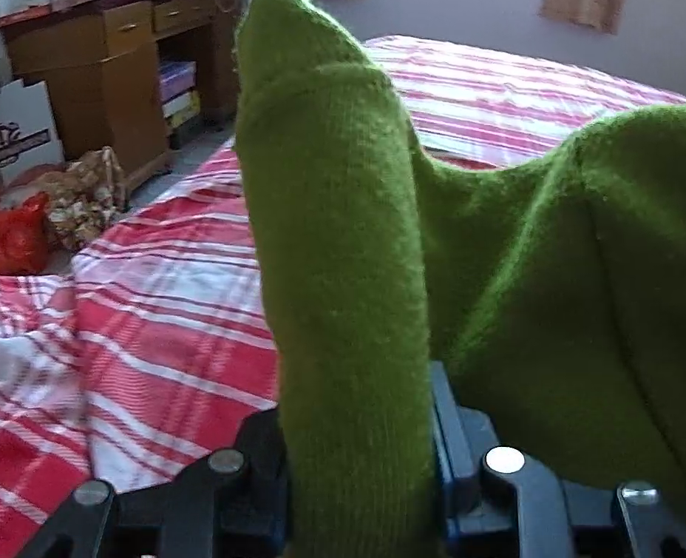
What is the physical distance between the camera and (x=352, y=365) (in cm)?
8.1

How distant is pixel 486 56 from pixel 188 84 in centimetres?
127.0

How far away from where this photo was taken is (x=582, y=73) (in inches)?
38.95

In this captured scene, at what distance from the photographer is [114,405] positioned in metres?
0.199

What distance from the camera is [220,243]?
1.047 ft

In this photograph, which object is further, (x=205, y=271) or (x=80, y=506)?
(x=205, y=271)

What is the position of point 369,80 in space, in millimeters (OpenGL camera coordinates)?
(6, 43, -91)

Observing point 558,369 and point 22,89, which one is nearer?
point 558,369

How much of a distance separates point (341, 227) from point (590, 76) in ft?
4.000

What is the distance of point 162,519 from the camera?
2.68 inches

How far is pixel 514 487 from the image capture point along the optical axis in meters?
0.069

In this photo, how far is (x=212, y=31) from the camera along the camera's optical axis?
1.743 meters

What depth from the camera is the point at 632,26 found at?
1.546 meters

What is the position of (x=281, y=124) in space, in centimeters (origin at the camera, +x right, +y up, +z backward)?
(-1.3, 3.2, -8.8)

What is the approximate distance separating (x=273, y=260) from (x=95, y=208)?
1.350 metres

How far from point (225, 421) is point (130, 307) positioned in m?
0.116

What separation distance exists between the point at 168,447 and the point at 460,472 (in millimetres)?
150

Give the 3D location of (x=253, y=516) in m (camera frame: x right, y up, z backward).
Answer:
(-0.016, -0.042, -0.070)

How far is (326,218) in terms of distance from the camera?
8.4cm

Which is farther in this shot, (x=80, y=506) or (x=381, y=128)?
(x=381, y=128)

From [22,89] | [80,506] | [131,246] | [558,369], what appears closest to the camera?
[80,506]

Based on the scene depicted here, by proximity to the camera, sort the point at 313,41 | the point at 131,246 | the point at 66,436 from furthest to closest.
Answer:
the point at 131,246
the point at 66,436
the point at 313,41

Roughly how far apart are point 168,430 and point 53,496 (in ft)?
0.231
